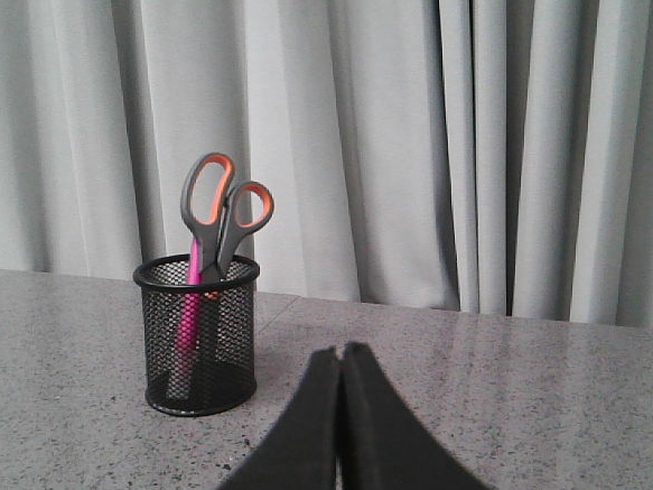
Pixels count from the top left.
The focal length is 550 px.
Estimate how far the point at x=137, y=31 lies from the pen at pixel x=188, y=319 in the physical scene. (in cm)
43 cm
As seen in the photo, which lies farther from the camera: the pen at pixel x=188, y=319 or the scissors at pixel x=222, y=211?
the scissors
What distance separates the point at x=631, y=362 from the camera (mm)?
478 mm
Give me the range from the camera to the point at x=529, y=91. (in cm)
56 cm
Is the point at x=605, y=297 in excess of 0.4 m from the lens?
yes
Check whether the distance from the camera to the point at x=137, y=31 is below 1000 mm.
yes
